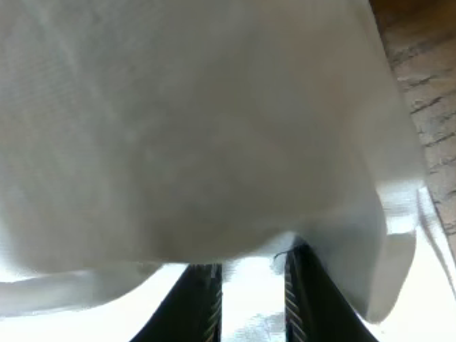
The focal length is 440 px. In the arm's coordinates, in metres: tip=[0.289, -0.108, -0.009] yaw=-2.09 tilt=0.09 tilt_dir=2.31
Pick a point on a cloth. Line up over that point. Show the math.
Cloth: at (112, 108)
Where the gripper would land: (251, 264)
Offset right in the picture ≈ -0.025 m
Offset up in the picture ≈ 0.040 m
Picture right, in the arm's axes = (cos(yaw), sin(yaw)) = (cos(-2.09), sin(-2.09)) = (-0.496, -0.868)
Picture up, in the arm's axes = (-sin(yaw), cos(yaw)) = (0.868, -0.496)
Move = offset right × picture right + offset up × picture up = -0.025 × (-0.496, -0.868) + 0.040 × (0.868, -0.496) = (0.047, 0.002) m
Goal = tip + move = (0.289, -0.108) + (0.047, 0.002) = (0.336, -0.106) m
Distance to move = √(0.047² + 0.002²) = 0.047 m
Lined up before moving (within 0.02 m)? 0.047 ≥ 0.02, so no
